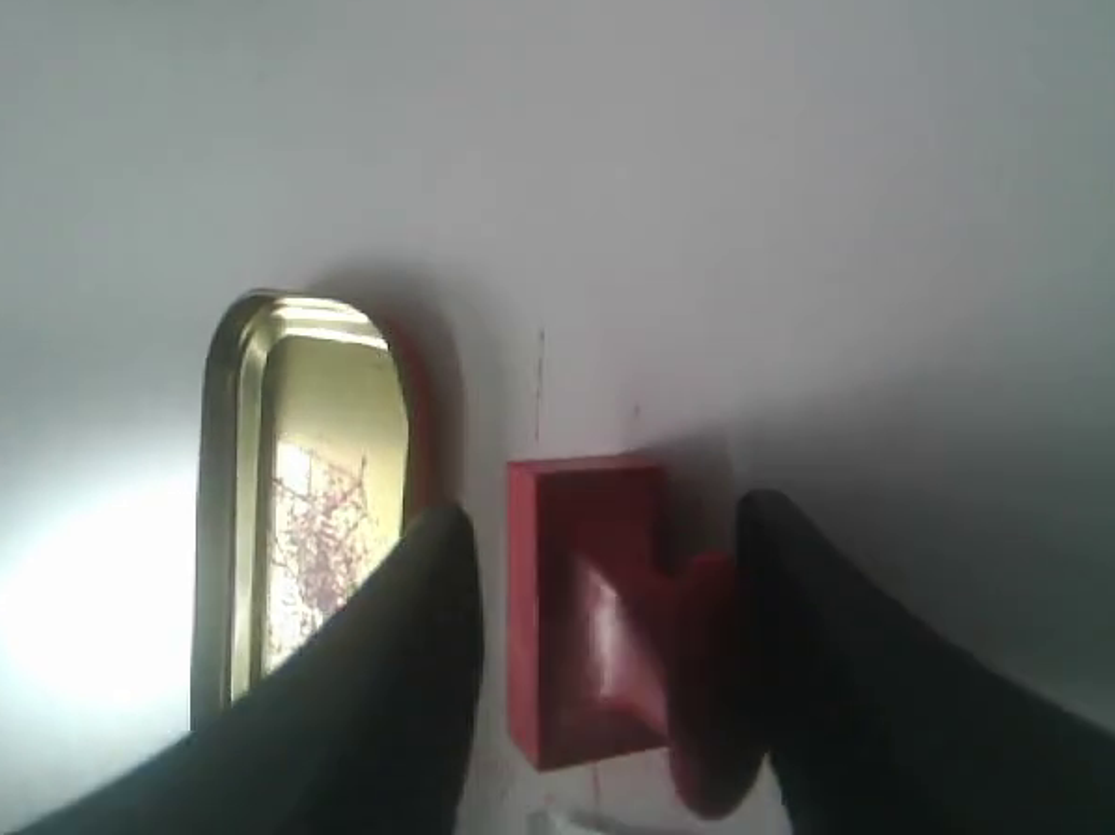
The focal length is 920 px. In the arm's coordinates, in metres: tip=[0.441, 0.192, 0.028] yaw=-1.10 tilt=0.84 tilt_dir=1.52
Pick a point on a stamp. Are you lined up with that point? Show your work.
Stamp: pixel (595, 612)
Spot straight below the gripper: (581, 590)
Error right in the image: about 0.004 m
Error up in the image: about -0.002 m
Image right, in the arm's axes = (cos(yaw), sin(yaw)) = (cos(-1.10), sin(-1.10)) = (0.454, -0.891)
Image up, in the arm's axes = (-sin(yaw), cos(yaw)) = (0.891, 0.454)
Move = error right * image right + error up * image up = 0.004 * (0.454, -0.891) + (-0.002) * (0.891, 0.454) = (0.000, -0.004) m
Goal = tip + move = (0.441, 0.192) + (0.000, -0.004) = (0.441, 0.188) m
Distance to move = sqrt(0.000^2 + (-0.004)^2) = 0.004 m
Lined up (within 0.02 m)? 0.004 < 0.02, so yes
